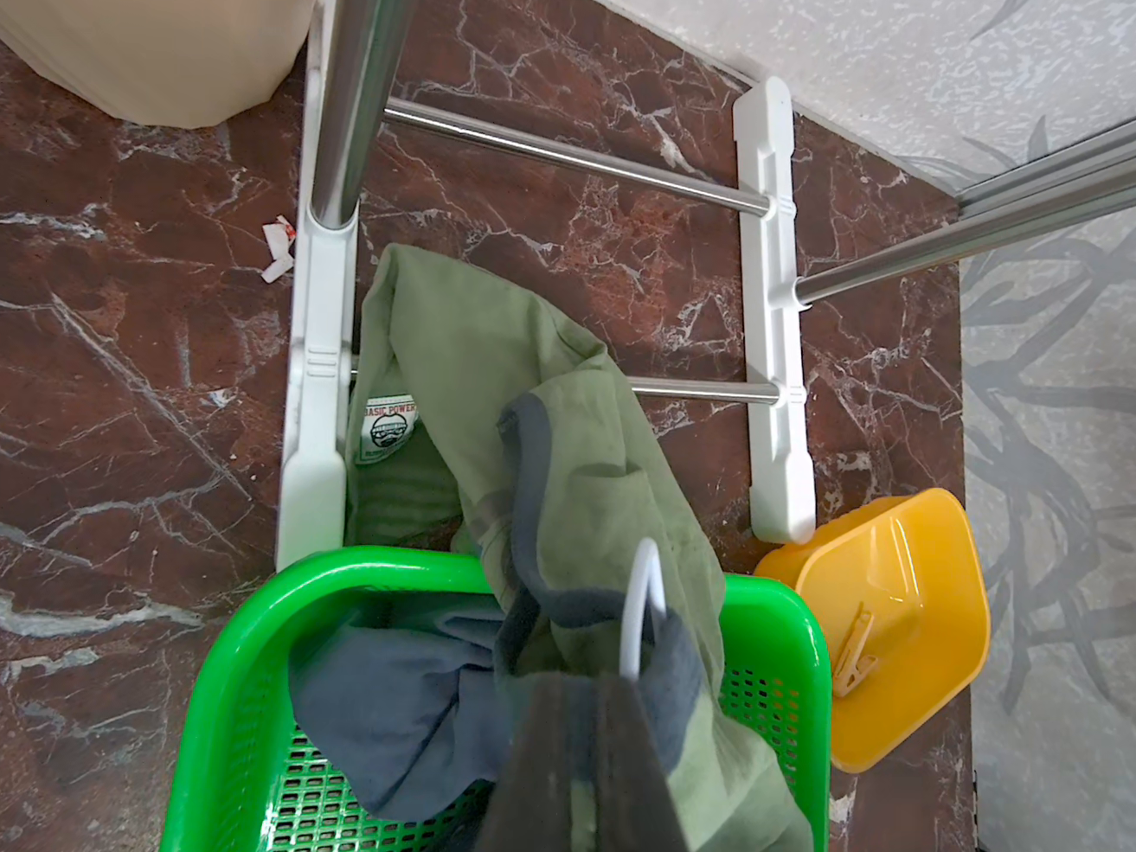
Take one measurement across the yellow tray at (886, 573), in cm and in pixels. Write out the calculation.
Actual span ≈ 17.7 cm
Opposite edges: (848, 515), (930, 715)
Span in the image = √((930 - 848)² + (715 - 515)²) = 216 px
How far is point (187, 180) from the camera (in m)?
0.342
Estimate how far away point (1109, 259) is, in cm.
64.3
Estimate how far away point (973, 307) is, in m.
0.763
